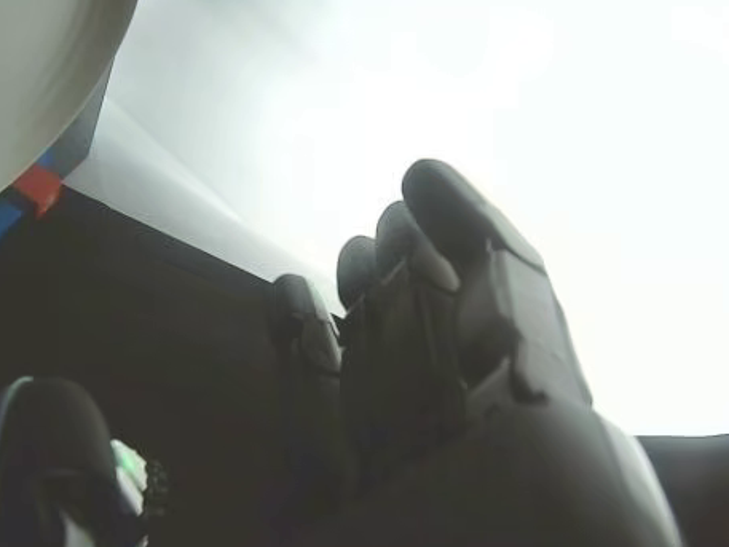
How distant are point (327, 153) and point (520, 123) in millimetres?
173

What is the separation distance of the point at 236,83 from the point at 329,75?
84mm

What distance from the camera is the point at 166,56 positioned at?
464mm

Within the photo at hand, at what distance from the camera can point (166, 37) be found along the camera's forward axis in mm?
452

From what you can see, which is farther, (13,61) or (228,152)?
(228,152)

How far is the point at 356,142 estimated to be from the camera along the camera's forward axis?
1.613 feet

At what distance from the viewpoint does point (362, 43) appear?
0.433m

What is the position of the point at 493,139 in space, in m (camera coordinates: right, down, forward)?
(0.112, -0.116, 0.471)

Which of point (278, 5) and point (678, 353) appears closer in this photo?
point (278, 5)

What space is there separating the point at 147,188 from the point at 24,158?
0.709 ft

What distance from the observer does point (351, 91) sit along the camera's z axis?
18.16 inches

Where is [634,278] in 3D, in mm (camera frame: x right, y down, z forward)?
(273, 6, 541)

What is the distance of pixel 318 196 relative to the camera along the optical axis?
53.7 cm

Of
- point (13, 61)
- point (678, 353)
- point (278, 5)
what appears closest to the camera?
point (13, 61)

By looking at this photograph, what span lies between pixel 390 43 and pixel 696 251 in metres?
0.343

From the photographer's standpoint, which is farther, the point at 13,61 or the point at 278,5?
the point at 278,5

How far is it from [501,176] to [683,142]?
144mm

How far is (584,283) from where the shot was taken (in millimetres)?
555

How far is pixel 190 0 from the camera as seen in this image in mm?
428

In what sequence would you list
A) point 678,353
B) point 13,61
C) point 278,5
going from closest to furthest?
point 13,61 < point 278,5 < point 678,353

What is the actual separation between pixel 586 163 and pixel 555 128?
1.73 inches

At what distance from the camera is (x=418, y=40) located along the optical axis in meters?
0.425

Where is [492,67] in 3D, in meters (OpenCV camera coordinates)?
(0.100, -0.162, 0.431)
